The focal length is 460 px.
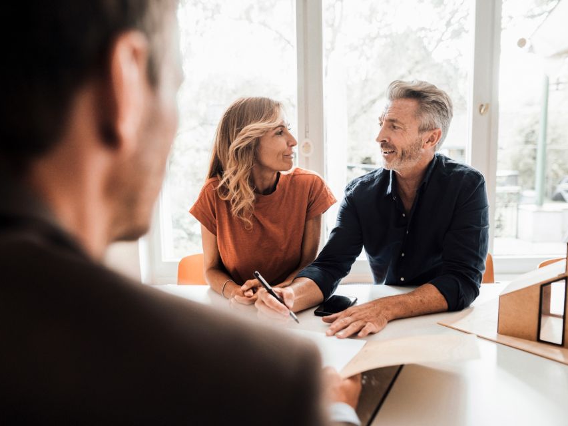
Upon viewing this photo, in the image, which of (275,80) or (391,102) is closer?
(391,102)

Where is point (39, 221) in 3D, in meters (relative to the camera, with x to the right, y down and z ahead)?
(-0.12, 0.00, 0.22)

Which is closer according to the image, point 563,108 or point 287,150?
point 287,150

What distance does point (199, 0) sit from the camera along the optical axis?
2.65 m

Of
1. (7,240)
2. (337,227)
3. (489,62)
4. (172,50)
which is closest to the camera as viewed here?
(7,240)

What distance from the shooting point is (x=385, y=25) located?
8.76 feet

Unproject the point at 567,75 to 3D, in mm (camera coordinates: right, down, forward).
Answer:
(1662, -808, 2726)

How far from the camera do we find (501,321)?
117cm

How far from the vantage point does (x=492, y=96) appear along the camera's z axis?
2.67m

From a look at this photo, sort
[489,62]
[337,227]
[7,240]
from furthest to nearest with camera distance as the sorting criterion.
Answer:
[489,62] > [337,227] > [7,240]

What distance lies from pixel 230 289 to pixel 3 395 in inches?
54.9

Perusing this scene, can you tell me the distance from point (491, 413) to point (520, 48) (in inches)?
96.9

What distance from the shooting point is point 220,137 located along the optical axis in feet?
6.16

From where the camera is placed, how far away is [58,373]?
0.68 ft

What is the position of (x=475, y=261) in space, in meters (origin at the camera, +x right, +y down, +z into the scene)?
(0.63, 0.16, 1.52)

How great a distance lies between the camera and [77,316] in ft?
0.70

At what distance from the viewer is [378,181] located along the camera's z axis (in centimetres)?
189

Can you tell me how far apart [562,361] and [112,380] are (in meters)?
1.07

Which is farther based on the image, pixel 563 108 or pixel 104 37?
pixel 563 108

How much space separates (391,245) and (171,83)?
164 cm

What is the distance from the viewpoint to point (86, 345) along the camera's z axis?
8.3 inches

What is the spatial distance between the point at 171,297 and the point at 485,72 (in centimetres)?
282

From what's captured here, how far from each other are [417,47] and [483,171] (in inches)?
32.3
